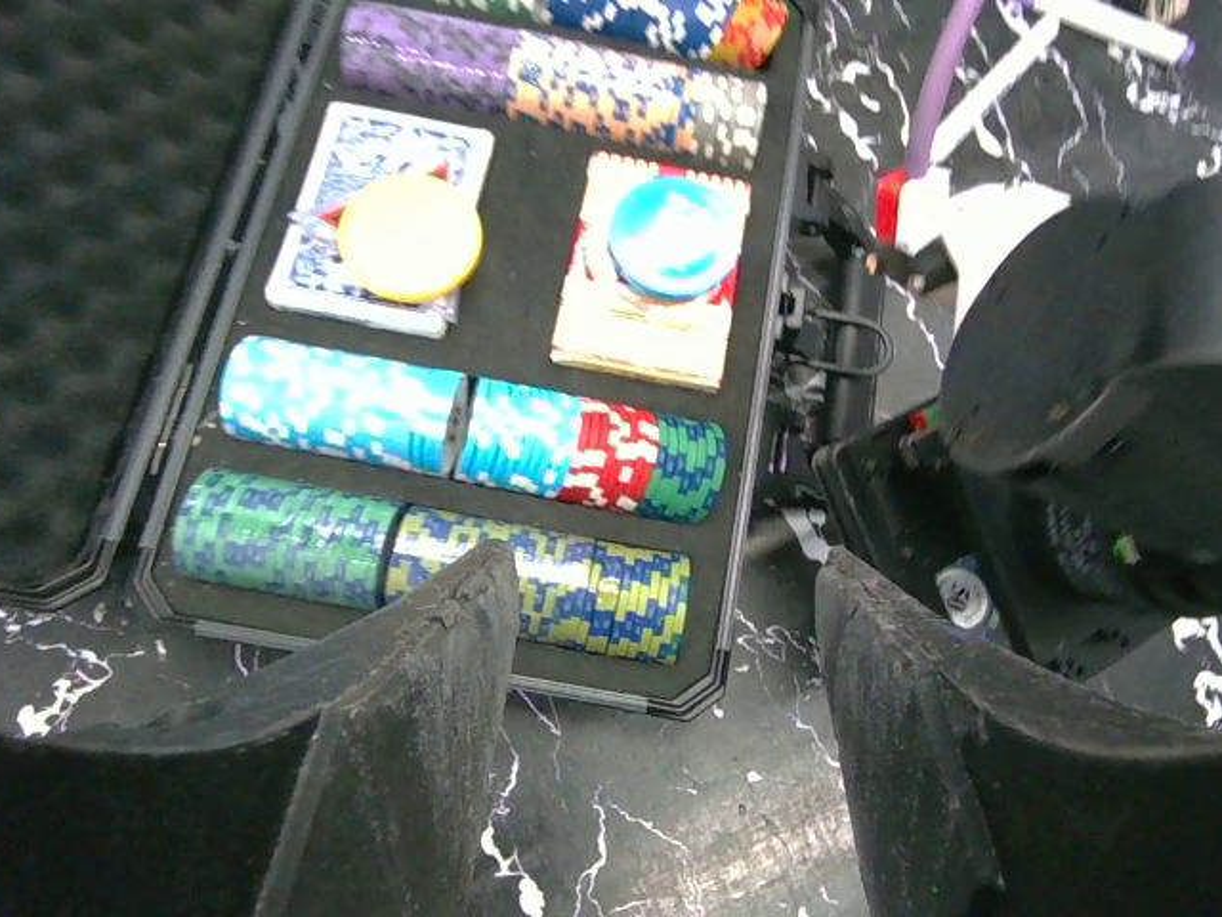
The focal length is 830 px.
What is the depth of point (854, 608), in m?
0.119
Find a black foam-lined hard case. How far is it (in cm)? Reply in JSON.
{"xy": [104, 123], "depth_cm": 30.4}
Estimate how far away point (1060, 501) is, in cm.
16.0
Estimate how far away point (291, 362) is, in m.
0.288
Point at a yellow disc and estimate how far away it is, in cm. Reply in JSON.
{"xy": [407, 228], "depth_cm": 29.9}
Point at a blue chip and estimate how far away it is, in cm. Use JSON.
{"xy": [676, 224], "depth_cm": 31.0}
